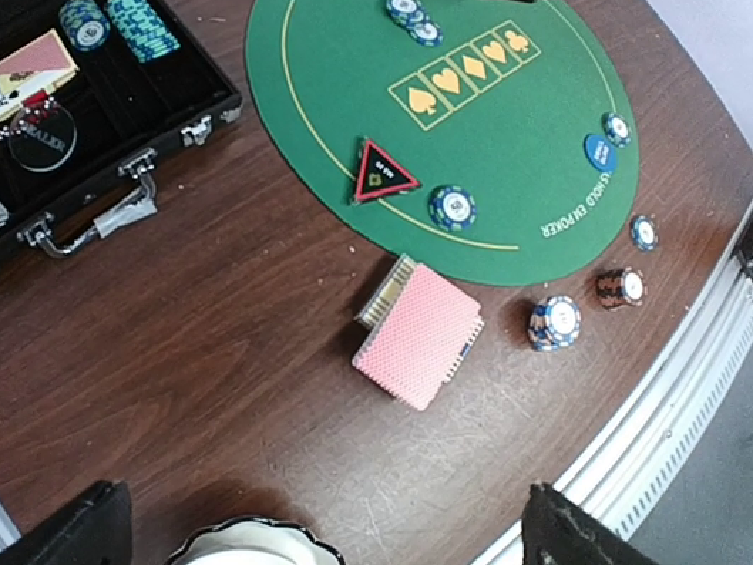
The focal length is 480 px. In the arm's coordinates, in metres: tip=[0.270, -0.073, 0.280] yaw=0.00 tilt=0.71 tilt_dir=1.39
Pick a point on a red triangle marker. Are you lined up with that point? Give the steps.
Red triangle marker: pixel (383, 177)
Spot straight below the gripper: (267, 431)
Offset right in the picture ≈ 0.092 m
Offset up in the picture ≈ 0.212 m
Picture right, in the arm's axes = (cos(yaw), sin(yaw)) = (cos(0.00), sin(0.00)) = (1.000, 0.000)
Picture up, in the arm's axes = (-sin(yaw), cos(yaw)) = (0.000, 1.000)
Move = offset right * picture right + offset up * picture up = 0.092 * (1.000, 0.000) + 0.212 * (0.000, 1.000) = (0.092, 0.212) m
Goal = tip + move = (0.270, -0.073) + (0.092, 0.212) = (0.362, 0.139) m
Distance to move = sqrt(0.092^2 + 0.212^2) = 0.231 m
Lined up (within 0.02 m)? 0.231 >= 0.02, so no
